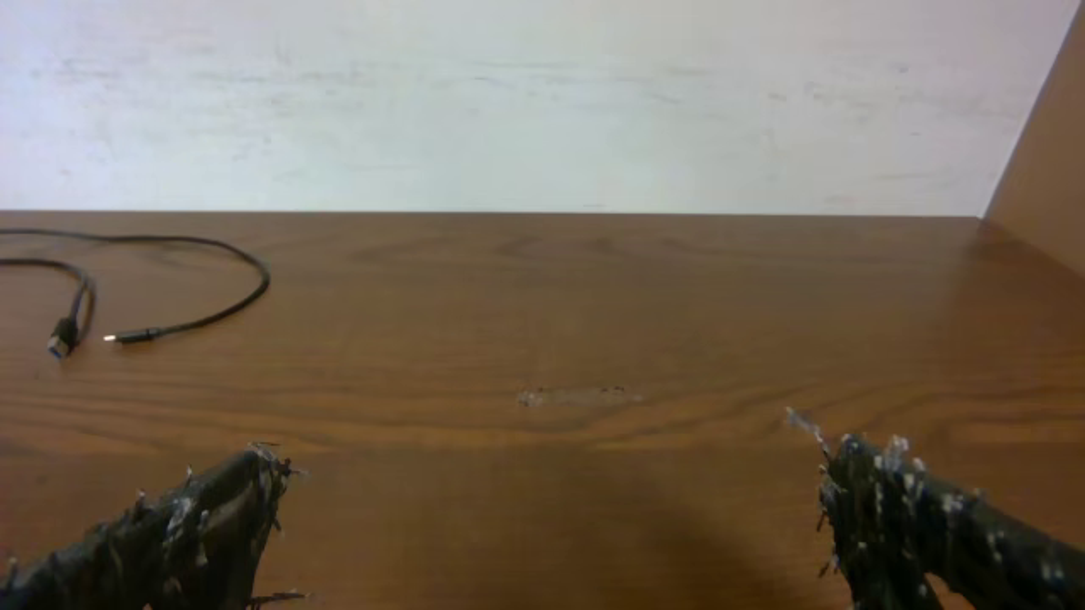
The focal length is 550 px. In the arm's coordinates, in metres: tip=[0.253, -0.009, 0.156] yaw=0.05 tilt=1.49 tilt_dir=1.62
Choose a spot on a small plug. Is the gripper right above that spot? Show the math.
Small plug: pixel (65, 332)
Going straight down, the gripper lands: below the picture
Offset right in the picture: about -0.337 m
Offset up in the picture: about 0.260 m
Picture right, in the arm's axes = (cos(yaw), sin(yaw)) = (cos(0.05), sin(0.05)) = (0.999, 0.050)
Picture up, in the arm's axes = (-sin(yaw), cos(yaw)) = (-0.050, 0.999)
Move = offset right * picture right + offset up * picture up = -0.337 * (0.999, 0.050) + 0.260 * (-0.050, 0.999) = (-0.350, 0.243) m
New position = tip + move = (0.253, -0.009) + (-0.350, 0.243) = (-0.097, 0.234) m
Distance to move = sqrt((-0.350)^2 + 0.243^2) = 0.426 m
Lined up (within 0.02 m)? 0.426 >= 0.02, so no
